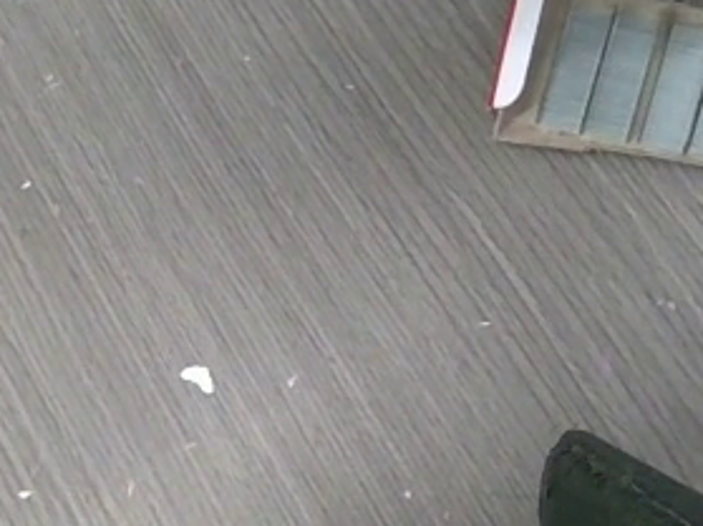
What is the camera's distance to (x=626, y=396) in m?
0.297

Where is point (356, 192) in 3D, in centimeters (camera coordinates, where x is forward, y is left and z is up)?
(31.8, -0.1, 2.0)

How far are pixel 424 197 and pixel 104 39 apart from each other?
0.369 feet

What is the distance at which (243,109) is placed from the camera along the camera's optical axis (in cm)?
32.8

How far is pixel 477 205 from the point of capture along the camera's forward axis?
313 millimetres

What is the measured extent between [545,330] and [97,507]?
137 millimetres

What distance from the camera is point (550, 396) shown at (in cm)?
30.0

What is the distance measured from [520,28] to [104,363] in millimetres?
151

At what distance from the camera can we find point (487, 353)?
0.304 m

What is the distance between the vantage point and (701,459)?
11.49 inches

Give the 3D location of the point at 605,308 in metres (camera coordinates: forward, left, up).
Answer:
(0.303, -0.068, -0.013)

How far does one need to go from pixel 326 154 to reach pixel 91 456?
11.2cm

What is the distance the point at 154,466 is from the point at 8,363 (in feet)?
0.184

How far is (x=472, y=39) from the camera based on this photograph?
12.72 inches

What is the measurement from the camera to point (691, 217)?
0.305 meters

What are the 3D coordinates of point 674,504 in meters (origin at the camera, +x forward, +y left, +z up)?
(0.114, -0.032, -0.025)

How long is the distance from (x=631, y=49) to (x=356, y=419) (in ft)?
0.415

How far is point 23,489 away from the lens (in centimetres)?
31.2
